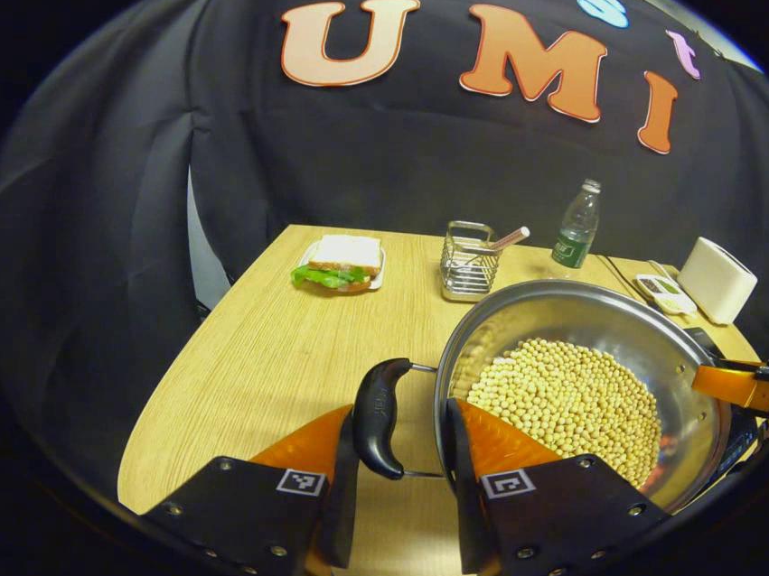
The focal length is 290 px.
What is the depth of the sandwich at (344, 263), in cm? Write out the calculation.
True size ≈ 10.1 cm
Edges: (309, 260), (380, 266)
Size in the image = √((380 − 309)² + (266 − 260)²) = 71 px
Distance from the camera = focal length × true size / size in the image = 290 × 10.1 / 71 = 41.3 cm
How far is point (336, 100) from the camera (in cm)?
53.3
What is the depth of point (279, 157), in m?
0.618
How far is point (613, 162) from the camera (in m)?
0.543
